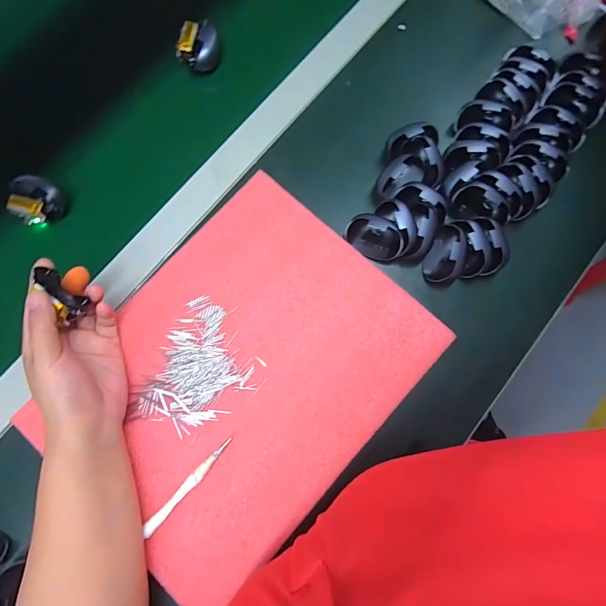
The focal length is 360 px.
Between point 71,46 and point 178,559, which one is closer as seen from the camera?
point 178,559

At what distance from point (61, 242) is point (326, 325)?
1.109 feet

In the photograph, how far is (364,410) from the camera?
0.340 metres

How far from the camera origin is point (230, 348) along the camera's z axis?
0.350 meters

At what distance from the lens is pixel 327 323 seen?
1.176ft

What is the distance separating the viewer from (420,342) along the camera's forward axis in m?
0.355

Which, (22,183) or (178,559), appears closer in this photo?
(178,559)

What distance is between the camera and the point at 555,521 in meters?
0.161

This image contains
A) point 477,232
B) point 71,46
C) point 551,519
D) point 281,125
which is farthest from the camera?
point 71,46

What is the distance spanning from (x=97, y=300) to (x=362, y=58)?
0.396 meters

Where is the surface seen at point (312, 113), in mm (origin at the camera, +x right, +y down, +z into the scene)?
(10, -215, 421)

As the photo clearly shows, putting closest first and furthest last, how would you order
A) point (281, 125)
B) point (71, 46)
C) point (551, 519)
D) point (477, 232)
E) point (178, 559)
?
point (551, 519), point (178, 559), point (477, 232), point (281, 125), point (71, 46)

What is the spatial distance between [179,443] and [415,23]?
0.541 metres

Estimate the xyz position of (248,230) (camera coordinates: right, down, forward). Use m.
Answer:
(-0.057, -0.074, 0.374)

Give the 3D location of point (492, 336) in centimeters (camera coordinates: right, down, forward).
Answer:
(18.9, 3.4, 36.7)

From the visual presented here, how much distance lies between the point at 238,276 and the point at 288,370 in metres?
0.107

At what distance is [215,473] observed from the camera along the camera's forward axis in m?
0.320

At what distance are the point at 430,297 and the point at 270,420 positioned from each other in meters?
0.204

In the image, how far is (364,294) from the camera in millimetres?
364

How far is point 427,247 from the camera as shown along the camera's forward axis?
36.5 cm

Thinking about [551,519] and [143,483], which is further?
[143,483]

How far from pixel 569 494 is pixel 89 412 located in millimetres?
318

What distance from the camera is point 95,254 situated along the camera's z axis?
48.0 cm
